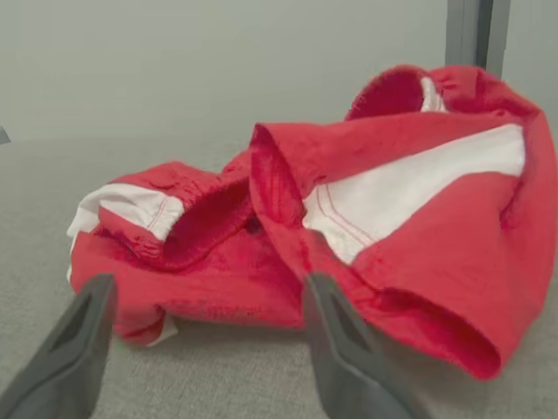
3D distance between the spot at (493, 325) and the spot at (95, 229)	7.7in.
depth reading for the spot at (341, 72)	26.8in.
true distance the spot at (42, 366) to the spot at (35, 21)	36.1in.
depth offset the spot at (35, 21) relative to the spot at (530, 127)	21.5in.
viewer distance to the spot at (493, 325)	5.8in.
